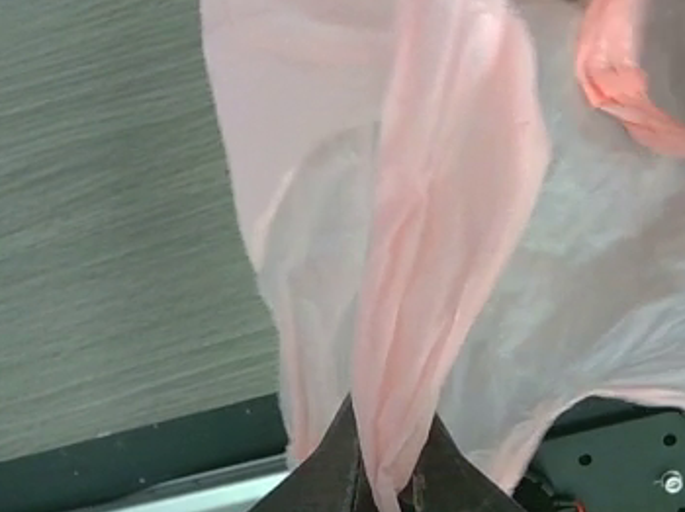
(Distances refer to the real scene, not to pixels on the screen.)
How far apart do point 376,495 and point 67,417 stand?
32.7cm

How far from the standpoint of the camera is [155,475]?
38.8cm

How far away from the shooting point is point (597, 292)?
1.071ft

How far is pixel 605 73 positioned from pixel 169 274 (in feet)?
0.682

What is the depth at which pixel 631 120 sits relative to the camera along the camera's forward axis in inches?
12.18

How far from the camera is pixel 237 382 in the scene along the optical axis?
36.7 centimetres

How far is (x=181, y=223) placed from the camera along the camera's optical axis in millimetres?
352

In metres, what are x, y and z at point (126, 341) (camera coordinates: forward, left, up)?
(0.368, 0.101, -0.040)

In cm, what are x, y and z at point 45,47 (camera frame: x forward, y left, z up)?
(34.0, 12.4, 8.7)

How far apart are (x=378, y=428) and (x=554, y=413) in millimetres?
249

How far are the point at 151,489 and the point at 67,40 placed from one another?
216 millimetres

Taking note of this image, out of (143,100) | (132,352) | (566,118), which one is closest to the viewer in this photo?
(566,118)

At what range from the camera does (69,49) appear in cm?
33.9

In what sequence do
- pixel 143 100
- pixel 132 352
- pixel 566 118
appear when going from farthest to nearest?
pixel 132 352 > pixel 143 100 > pixel 566 118

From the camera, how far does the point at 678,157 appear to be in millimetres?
313

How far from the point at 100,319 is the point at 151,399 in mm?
45

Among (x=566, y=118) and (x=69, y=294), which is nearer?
(x=566, y=118)

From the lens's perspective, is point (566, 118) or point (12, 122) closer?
point (566, 118)

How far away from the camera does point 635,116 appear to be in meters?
0.309

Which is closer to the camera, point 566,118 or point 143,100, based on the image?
point 566,118

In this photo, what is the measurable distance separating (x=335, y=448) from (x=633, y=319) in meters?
0.251

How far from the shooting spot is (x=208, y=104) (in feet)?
1.107

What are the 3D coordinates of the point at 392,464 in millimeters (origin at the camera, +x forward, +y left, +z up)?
(99, -7, -27)
